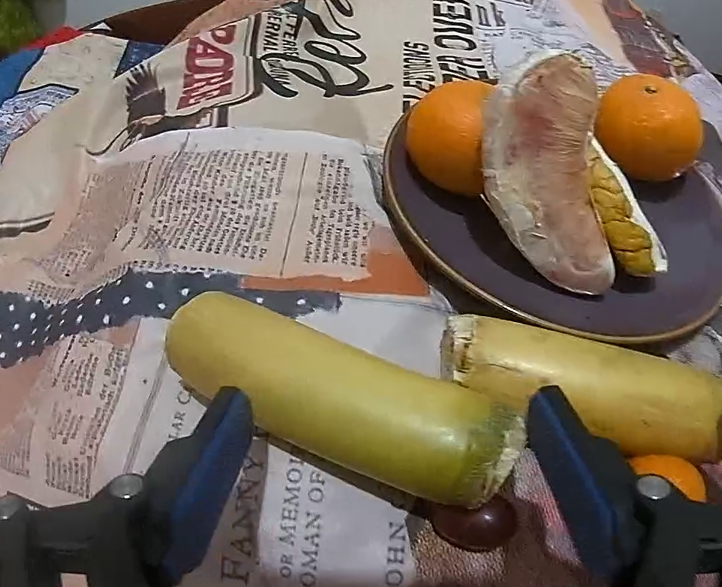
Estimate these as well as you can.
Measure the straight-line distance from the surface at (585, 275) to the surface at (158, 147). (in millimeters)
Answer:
They're about 228 millimeters apart.
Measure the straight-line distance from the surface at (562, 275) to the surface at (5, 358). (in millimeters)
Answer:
They're about 265 millimeters apart.
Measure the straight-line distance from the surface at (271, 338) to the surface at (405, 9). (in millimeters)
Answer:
They're about 414 millimeters apart.
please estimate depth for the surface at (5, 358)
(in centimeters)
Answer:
Approximately 17.9 centimeters.
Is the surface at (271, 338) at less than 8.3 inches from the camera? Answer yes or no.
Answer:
Yes.
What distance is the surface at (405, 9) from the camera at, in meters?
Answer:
Its depth is about 0.409 meters.
